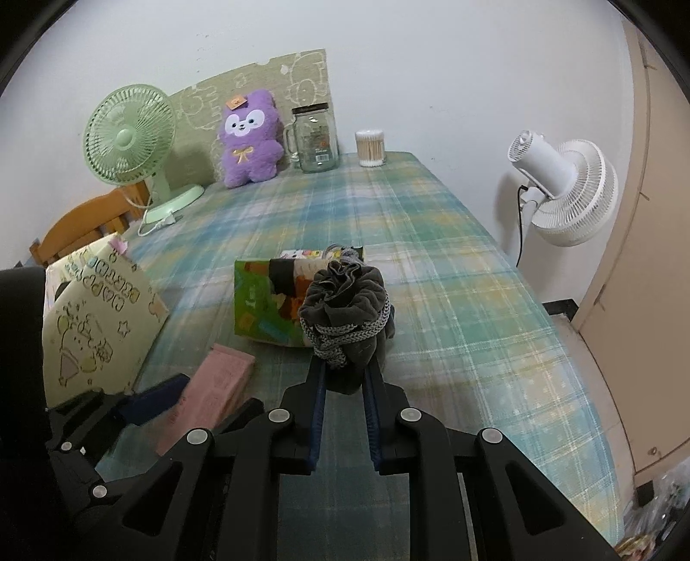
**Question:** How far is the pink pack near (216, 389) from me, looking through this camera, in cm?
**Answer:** Maybe 15.0 cm.

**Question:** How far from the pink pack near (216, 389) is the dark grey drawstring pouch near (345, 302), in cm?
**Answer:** I'd say 10.6 cm.

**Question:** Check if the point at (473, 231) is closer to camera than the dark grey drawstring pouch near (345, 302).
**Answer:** No

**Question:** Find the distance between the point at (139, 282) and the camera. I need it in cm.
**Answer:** 18.0 cm.

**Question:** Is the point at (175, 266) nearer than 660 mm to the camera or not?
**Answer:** Yes

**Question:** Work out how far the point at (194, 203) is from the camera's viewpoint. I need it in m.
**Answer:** Around 0.496 m.

